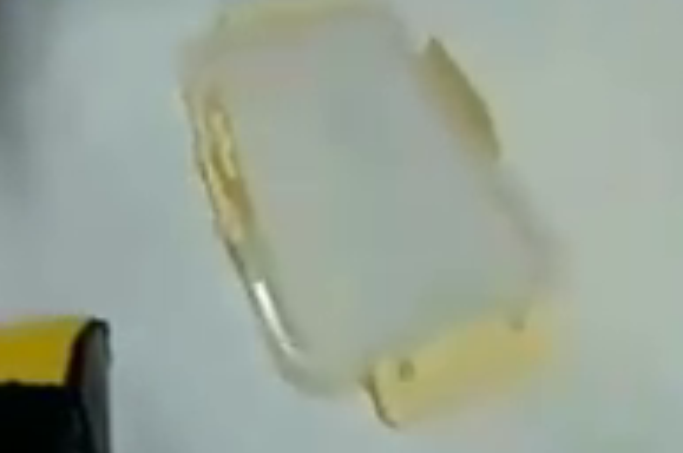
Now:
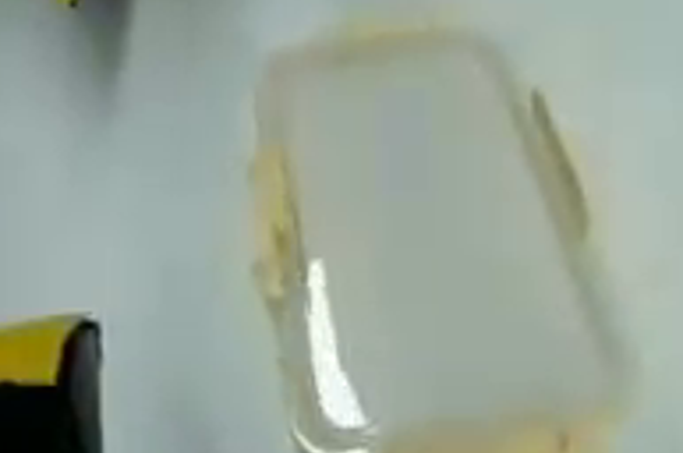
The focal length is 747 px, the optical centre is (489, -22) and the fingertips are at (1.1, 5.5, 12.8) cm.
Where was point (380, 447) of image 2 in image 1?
[356, 356]
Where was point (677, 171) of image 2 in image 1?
[568, 95]
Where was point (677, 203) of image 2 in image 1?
[573, 120]
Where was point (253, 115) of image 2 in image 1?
[180, 93]
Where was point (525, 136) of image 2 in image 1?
[426, 76]
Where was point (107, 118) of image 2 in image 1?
[35, 118]
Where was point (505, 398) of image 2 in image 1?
[457, 300]
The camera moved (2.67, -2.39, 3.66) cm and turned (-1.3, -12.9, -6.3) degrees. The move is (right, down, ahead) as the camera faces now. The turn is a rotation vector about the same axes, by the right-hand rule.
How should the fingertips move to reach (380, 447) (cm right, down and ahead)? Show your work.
In image 1: (356, 356)
Lens distortion: too large to triangulate
Depth ~ 18.6 cm
Right of the camera ~ -3.2 cm
Down from the camera ~ 13.7 cm
Offset = (right, down, depth) - fingertips = (-3.2, 13.7, 18.6) - (1.1, 5.5, 12.8) = (-4.3, 8.2, 5.8) cm
Between the fingers? no
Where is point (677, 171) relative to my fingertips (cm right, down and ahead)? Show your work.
In image 1: (568, 95)
Lens distortion: too large to triangulate
Depth ~ 28.4 cm
Right of the camera ~ 7.5 cm
Down from the camera ~ 7.7 cm
Offset = (right, down, depth) - fingertips = (7.5, 7.7, 28.4) - (1.1, 5.5, 12.8) = (6.4, 2.2, 15.6) cm
Between the fingers? no
